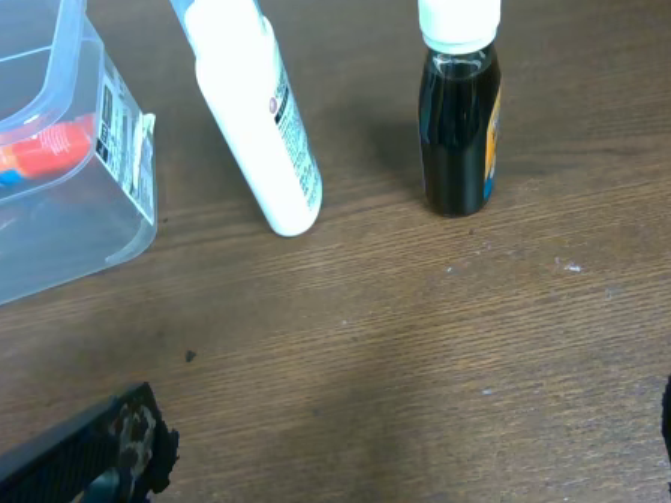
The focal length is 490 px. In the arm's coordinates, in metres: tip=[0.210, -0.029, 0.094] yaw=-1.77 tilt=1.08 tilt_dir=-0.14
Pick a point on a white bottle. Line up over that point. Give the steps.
White bottle: pixel (240, 71)
Going straight down, the gripper lands at: (423, 496)
Offset right in the image ≈ -0.059 m
Offset up in the image ≈ 0.129 m
Image right, in the arm's axes = (cos(yaw), sin(yaw)) = (cos(-1.77), sin(-1.77)) = (-0.198, -0.980)
Image up, in the arm's axes = (-sin(yaw), cos(yaw)) = (0.980, -0.198)
Move = offset right × image right + offset up × image up = -0.059 × (-0.198, -0.980) + 0.129 × (0.980, -0.198) = (0.138, 0.032) m
Target = tip + move = (0.210, -0.029) + (0.138, 0.032) = (0.348, 0.003) m
Distance to move = √(0.138² + 0.032²) = 0.142 m
Lined up to begin with (within 0.02 m)? 0.142 ≥ 0.02, so no
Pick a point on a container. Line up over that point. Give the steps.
Container: pixel (38, 183)
Going straight down, the gripper lands at: (423, 496)
Offset right in the image ≈ -0.153 m
Offset up in the image ≈ 0.107 m
Image right, in the arm's axes = (cos(yaw), sin(yaw)) = (cos(-1.77), sin(-1.77)) = (-0.198, -0.980)
Image up, in the arm's axes = (-sin(yaw), cos(yaw)) = (0.980, -0.198)
Move = offset right × image right + offset up × image up = -0.153 × (-0.198, -0.980) + 0.107 × (0.980, -0.198) = (0.135, 0.129) m
Target = tip + move = (0.210, -0.029) + (0.135, 0.129) = (0.345, 0.100) m
Distance to move = √(0.135² + 0.129²) = 0.187 m
Lined up to begin with (within 0.02 m)? 0.187 ≥ 0.02, so no
